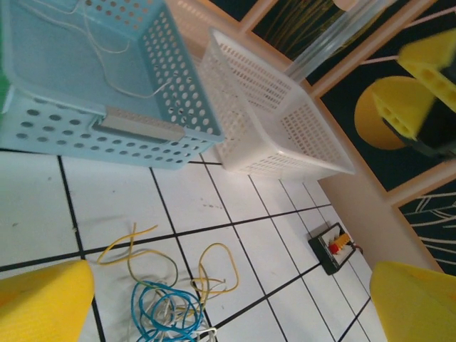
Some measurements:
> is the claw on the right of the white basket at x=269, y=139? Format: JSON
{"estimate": false}
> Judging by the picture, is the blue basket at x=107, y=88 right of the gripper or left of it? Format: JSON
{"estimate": "left"}
